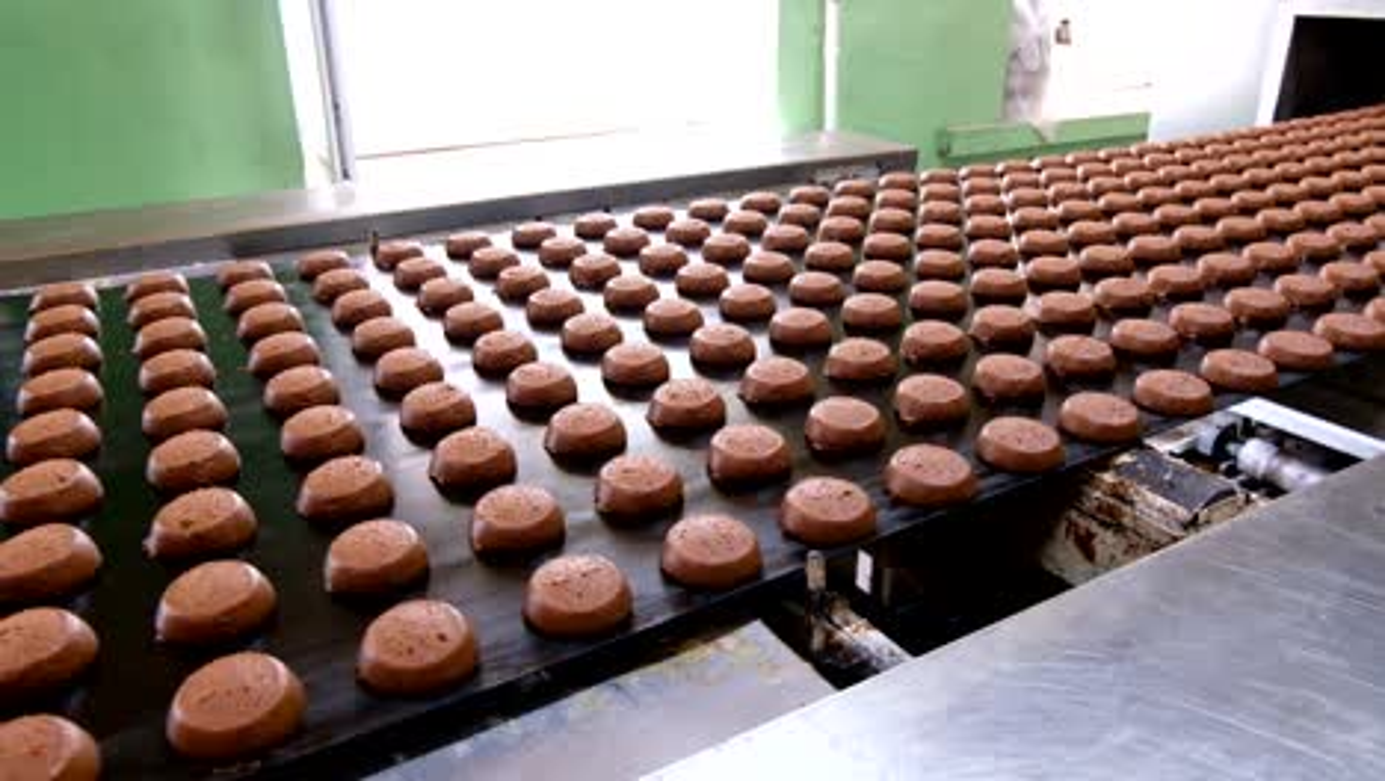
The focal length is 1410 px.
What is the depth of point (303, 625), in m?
0.627
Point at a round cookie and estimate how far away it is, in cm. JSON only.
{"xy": [235, 708], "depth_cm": 55.0}
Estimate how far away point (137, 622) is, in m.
0.630
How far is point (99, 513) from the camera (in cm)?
71.7
